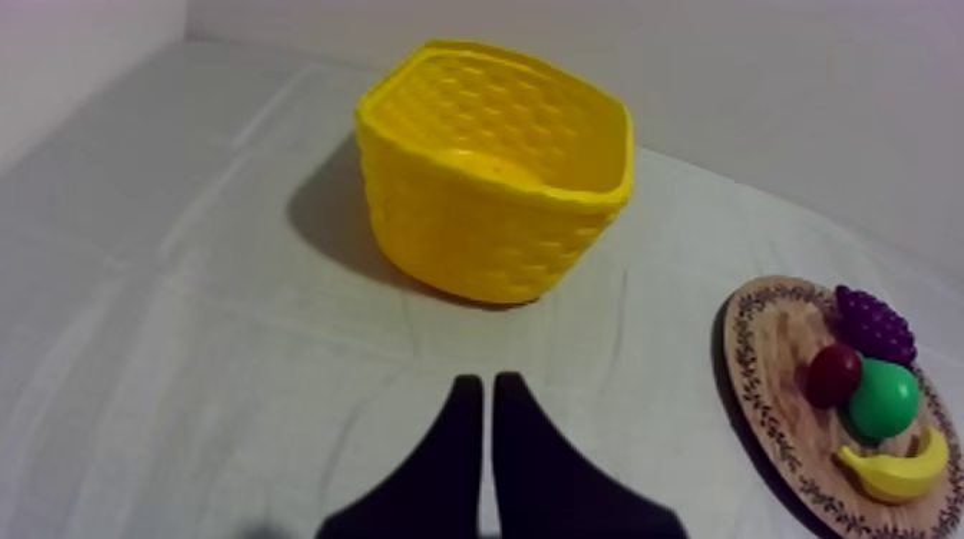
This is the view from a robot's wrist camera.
**Question:** Is the basket more than 40 cm in width?
**Answer:** no

**Question:** Find the depth of the small red fruit. (Unit: centimeters)
**Answer:** 39.4

**Question:** Of the banana and the basket, which sits deeper in the scene?
**Answer:** basket

**Question:** distance from the basket at (497, 139) to the wooden board at (781, 310) in centimeters?
**Answer:** 33.1

